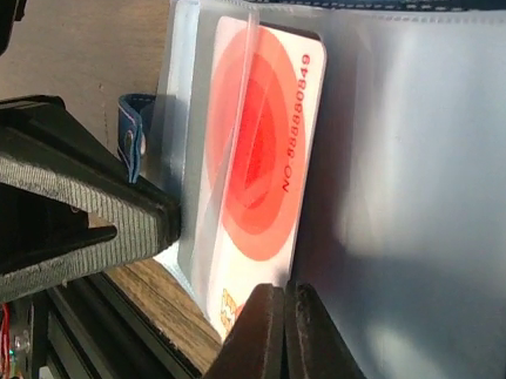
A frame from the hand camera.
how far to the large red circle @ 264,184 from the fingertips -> about 28 millimetres
